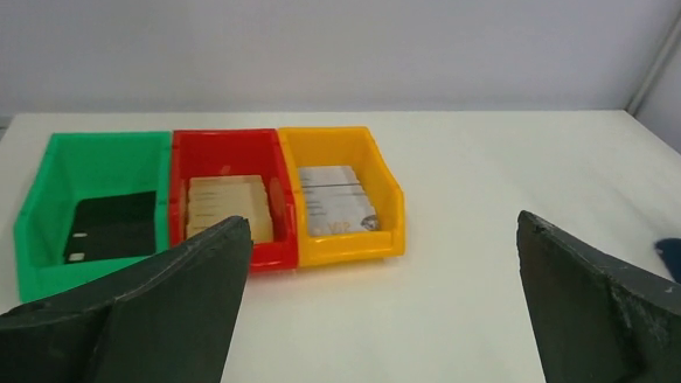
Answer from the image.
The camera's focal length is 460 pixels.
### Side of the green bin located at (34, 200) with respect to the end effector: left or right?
Left

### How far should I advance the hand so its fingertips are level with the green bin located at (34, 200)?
16.2 cm

